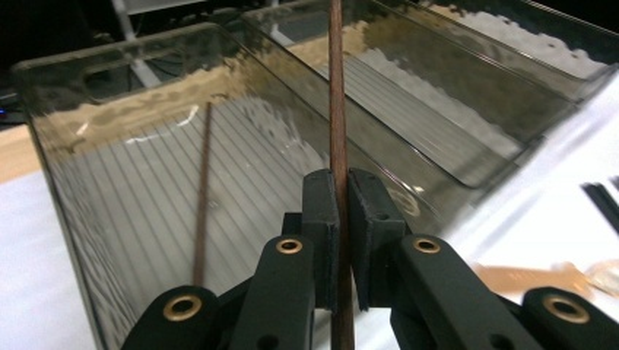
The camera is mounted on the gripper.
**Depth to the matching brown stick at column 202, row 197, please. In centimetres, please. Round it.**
25

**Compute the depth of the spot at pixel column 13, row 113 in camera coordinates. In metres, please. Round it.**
1.19

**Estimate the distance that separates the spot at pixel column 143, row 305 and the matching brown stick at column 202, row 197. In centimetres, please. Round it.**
9

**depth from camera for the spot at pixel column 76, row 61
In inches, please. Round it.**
9

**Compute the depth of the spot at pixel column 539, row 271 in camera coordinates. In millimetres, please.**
221

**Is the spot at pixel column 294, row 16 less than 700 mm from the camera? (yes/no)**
yes

